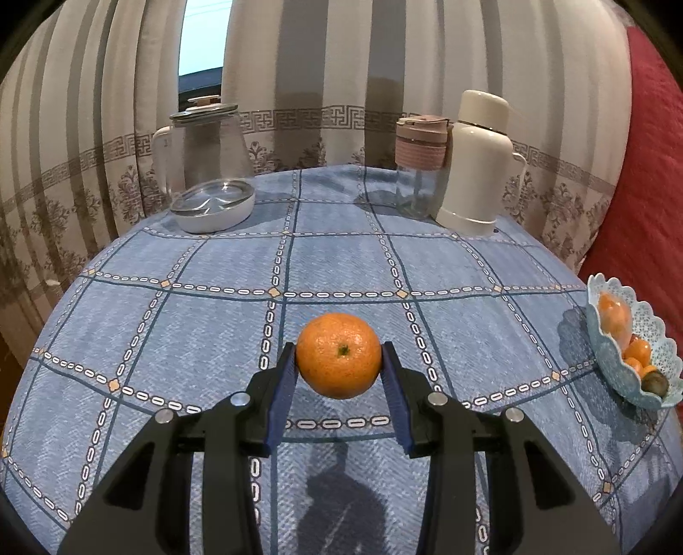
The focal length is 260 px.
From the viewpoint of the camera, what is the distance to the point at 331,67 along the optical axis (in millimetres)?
400

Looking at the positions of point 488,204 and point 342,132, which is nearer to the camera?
point 488,204

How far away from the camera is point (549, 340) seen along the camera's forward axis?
20.7 centimetres

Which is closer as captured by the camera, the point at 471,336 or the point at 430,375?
the point at 430,375

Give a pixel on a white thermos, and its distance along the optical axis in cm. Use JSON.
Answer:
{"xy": [477, 157], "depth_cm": 33.3}

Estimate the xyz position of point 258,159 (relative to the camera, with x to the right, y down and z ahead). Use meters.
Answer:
(-0.176, -0.270, 0.521)

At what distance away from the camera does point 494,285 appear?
0.912 ft

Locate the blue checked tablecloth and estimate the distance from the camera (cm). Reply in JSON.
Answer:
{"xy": [192, 324], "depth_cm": 20.9}

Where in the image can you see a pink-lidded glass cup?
[421, 167]

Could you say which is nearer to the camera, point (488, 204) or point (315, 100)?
point (488, 204)

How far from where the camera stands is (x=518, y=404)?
0.155 meters

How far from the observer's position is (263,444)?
0.210 ft

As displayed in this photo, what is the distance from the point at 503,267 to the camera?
31.1cm

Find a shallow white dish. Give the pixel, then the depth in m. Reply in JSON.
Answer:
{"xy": [211, 205], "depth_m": 0.367}

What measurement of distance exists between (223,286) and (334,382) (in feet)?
0.642

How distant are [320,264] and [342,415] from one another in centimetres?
17.3

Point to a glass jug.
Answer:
(209, 144)

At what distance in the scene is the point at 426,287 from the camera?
0.901 ft

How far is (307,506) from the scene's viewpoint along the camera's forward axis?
106mm

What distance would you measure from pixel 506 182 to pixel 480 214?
0.081 m

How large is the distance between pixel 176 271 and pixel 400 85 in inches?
21.62

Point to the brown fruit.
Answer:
(655, 383)

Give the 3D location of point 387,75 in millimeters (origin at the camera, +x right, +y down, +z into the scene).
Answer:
(111, -461, 449)
